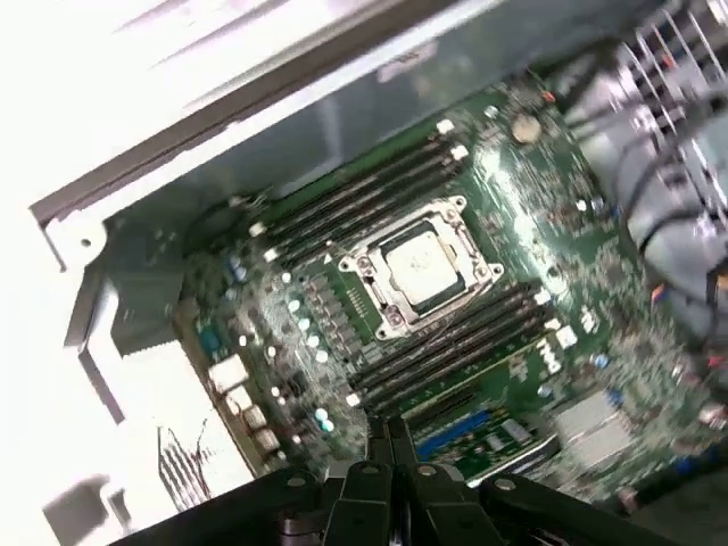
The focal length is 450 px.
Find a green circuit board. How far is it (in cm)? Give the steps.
Pixel: (304, 319)
Edge pixels: (278, 434), (632, 249)
Apparent span = sqrt((632 - 278)**2 + (434 - 249)**2) = 399 px
Physical span ~ 28.7 cm
Distance = focal length * physical span / apparent span = 450 * 28.7 / 399 = 32.4 cm
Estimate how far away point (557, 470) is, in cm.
32.3
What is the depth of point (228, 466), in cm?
26.2
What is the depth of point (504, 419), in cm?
30.1
